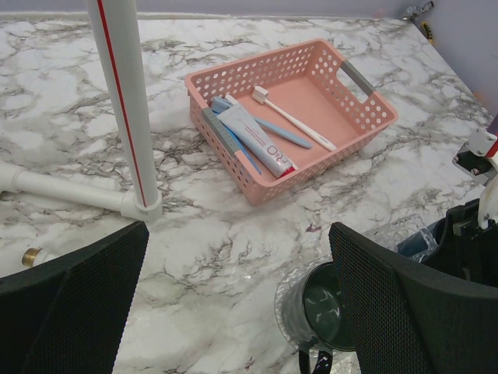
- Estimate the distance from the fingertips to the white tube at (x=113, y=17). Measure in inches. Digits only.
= 5.1
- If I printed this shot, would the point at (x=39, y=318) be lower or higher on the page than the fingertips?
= lower
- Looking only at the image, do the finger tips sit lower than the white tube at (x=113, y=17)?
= yes
